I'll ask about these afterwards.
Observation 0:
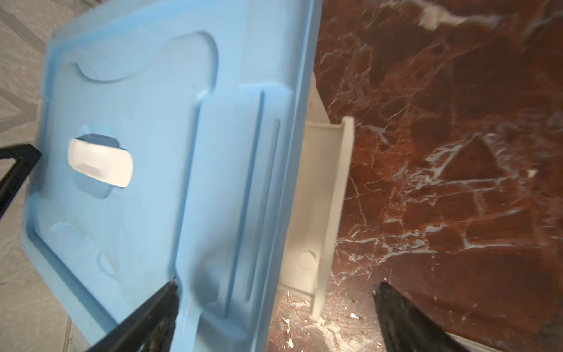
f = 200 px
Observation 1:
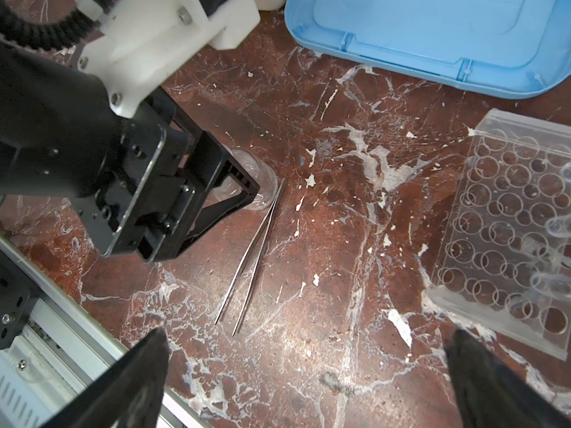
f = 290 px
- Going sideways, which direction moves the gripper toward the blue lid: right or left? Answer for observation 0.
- Left.
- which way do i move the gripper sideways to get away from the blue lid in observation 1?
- Left.
